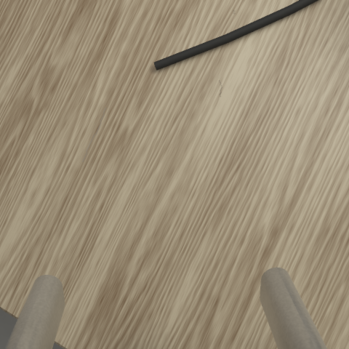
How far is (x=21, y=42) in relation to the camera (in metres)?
0.280

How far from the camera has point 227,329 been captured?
0.744 feet

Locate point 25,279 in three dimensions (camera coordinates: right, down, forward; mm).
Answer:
(-91, 64, 255)

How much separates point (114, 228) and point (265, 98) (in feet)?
0.381

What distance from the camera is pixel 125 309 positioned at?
0.240 meters

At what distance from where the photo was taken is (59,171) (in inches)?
10.25

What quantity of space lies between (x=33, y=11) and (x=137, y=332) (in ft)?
0.712

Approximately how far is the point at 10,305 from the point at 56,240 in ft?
0.162

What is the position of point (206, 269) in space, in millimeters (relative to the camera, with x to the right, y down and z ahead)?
(18, 53, 233)

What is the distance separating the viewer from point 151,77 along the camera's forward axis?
25.7 cm

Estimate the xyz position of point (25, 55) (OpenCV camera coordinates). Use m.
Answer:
(-0.100, -0.079, 0.277)

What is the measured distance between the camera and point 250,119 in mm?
240

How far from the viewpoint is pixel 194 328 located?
0.756 ft

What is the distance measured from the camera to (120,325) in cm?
23.9

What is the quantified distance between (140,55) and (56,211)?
0.110 meters

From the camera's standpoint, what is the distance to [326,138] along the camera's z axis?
23.0 cm

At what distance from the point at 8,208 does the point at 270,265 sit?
0.164 meters
